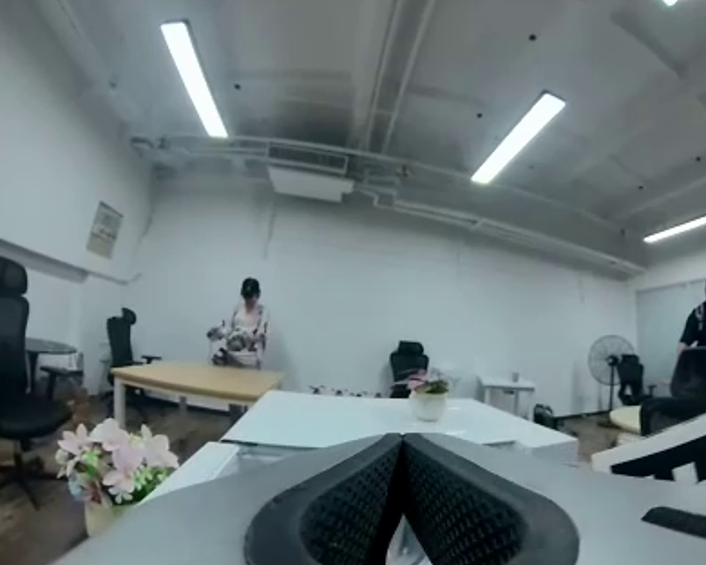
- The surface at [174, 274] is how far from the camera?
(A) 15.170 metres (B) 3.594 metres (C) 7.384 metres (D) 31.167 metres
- B
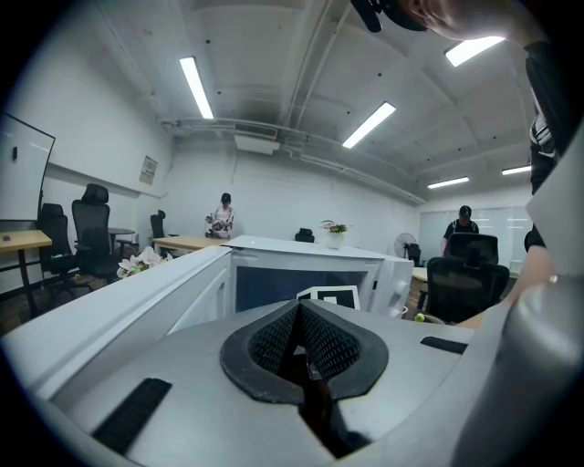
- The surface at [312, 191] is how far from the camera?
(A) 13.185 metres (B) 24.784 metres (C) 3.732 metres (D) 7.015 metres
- C
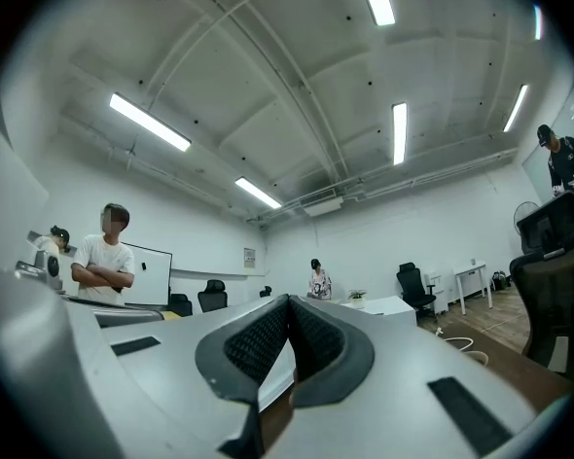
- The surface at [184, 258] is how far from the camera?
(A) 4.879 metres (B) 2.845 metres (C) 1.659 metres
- B
